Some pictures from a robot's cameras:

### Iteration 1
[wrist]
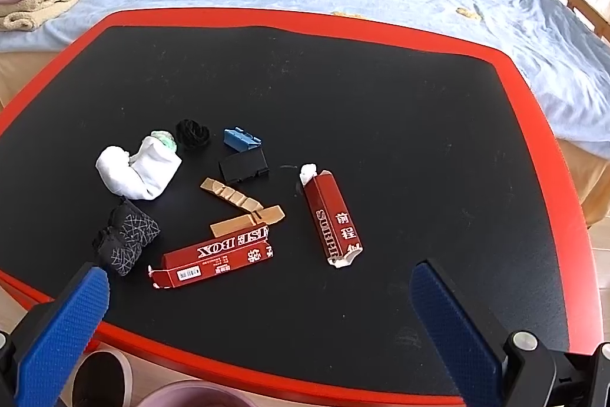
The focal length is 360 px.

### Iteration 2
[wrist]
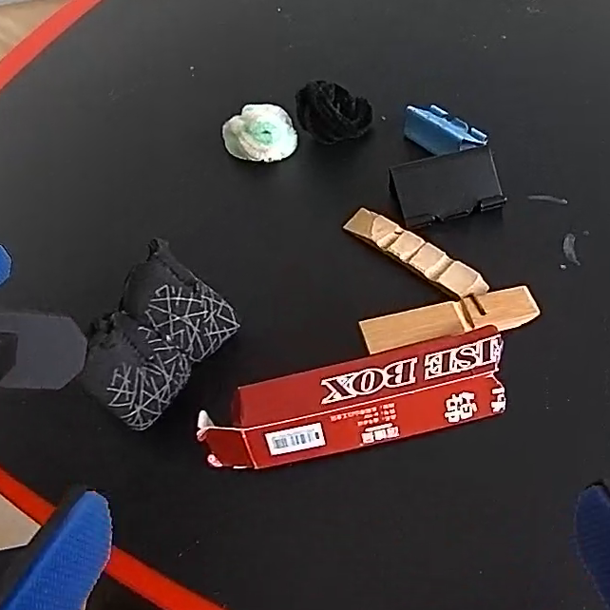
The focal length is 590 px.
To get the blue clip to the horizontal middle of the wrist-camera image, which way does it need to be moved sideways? left
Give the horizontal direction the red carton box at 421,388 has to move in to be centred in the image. left
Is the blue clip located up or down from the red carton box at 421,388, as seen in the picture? up
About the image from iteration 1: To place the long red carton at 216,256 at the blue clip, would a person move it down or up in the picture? up
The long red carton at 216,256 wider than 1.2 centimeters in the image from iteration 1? Yes.
